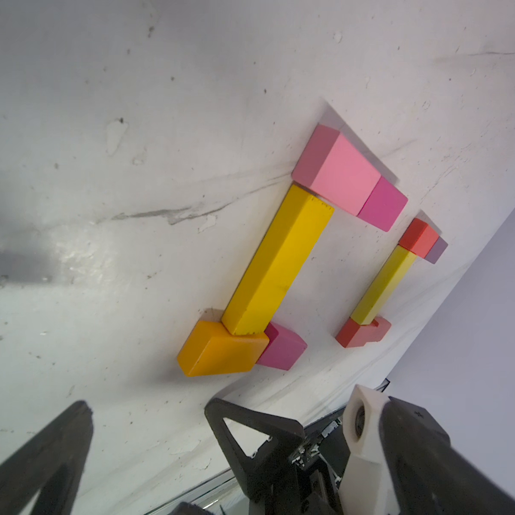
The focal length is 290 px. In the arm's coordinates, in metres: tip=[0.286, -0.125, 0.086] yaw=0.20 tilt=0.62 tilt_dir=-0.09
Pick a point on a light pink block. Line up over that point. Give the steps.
Light pink block: at (333, 170)
Going straight down, the gripper lands at: (156, 288)
Error right in the picture ≈ 0.097 m
Error up in the picture ≈ 0.040 m
Picture right, in the arm's axes = (cos(yaw), sin(yaw)) = (cos(0.20), sin(0.20)) = (0.980, 0.199)
Picture up, in the arm's axes = (-sin(yaw), cos(yaw)) = (-0.199, 0.980)
Move = error right * picture right + error up * picture up = 0.097 * (0.980, 0.199) + 0.040 * (-0.199, 0.980) = (0.087, 0.059) m
Goal = tip + move = (0.286, -0.125) + (0.087, 0.059) = (0.373, -0.066) m
Distance to move = sqrt(0.087^2 + 0.059^2) = 0.105 m
Lined up to begin with (within 0.02 m)? 0.105 >= 0.02, so no
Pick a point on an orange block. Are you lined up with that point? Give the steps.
Orange block: at (213, 352)
Going straight down, the gripper lands at: (156, 288)
Error right in the picture ≈ 0.021 m
Error up in the picture ≈ -0.051 m
Picture right, in the arm's axes = (cos(yaw), sin(yaw)) = (cos(0.20), sin(0.20)) = (0.980, 0.199)
Picture up, in the arm's axes = (-sin(yaw), cos(yaw)) = (-0.199, 0.980)
Move = error right * picture right + error up * picture up = 0.021 * (0.980, 0.199) + (-0.051) * (-0.199, 0.980) = (0.031, -0.046) m
Goal = tip + move = (0.286, -0.125) + (0.031, -0.046) = (0.317, -0.171) m
Distance to move = sqrt(0.031^2 + (-0.046)^2) = 0.055 m
Lined up (within 0.02 m)? 0.055 >= 0.02, so no
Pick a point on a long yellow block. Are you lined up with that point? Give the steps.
Long yellow block: at (304, 213)
Going straight down, the gripper lands at: (156, 288)
Error right in the picture ≈ 0.082 m
Error up in the picture ≈ 0.020 m
Picture right, in the arm's axes = (cos(yaw), sin(yaw)) = (cos(0.20), sin(0.20)) = (0.980, 0.199)
Picture up, in the arm's axes = (-sin(yaw), cos(yaw)) = (-0.199, 0.980)
Move = error right * picture right + error up * picture up = 0.082 * (0.980, 0.199) + 0.020 * (-0.199, 0.980) = (0.076, 0.036) m
Goal = tip + move = (0.286, -0.125) + (0.076, 0.036) = (0.362, -0.089) m
Distance to move = sqrt(0.076^2 + 0.036^2) = 0.084 m
Lined up (within 0.02 m)? 0.084 >= 0.02, so no
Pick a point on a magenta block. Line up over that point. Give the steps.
Magenta block: at (287, 346)
Going straight down, the gripper lands at: (156, 288)
Error right in the picture ≈ 0.087 m
Error up in the picture ≈ -0.094 m
Picture right, in the arm's axes = (cos(yaw), sin(yaw)) = (cos(0.20), sin(0.20)) = (0.980, 0.199)
Picture up, in the arm's axes = (-sin(yaw), cos(yaw)) = (-0.199, 0.980)
Move = error right * picture right + error up * picture up = 0.087 * (0.980, 0.199) + (-0.094) * (-0.199, 0.980) = (0.104, -0.075) m
Goal = tip + move = (0.286, -0.125) + (0.104, -0.075) = (0.390, -0.200) m
Distance to move = sqrt(0.104^2 + (-0.075)^2) = 0.128 m
Lined up to begin with (within 0.02 m)? 0.128 >= 0.02, so no
